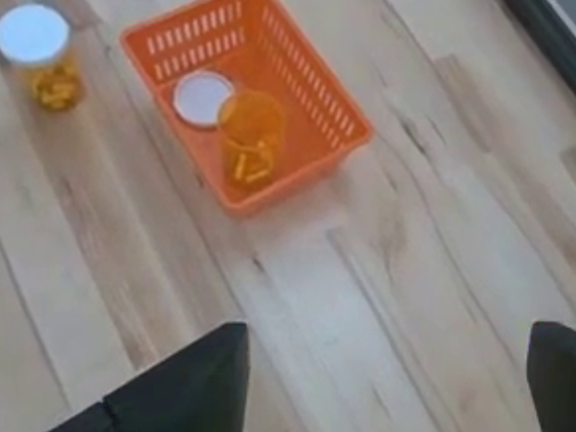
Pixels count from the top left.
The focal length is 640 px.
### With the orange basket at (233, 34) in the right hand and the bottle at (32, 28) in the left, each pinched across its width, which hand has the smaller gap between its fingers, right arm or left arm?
Left arm

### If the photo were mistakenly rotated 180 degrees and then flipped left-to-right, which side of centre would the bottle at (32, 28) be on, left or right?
Left

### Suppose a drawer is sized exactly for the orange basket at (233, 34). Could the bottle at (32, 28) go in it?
Yes

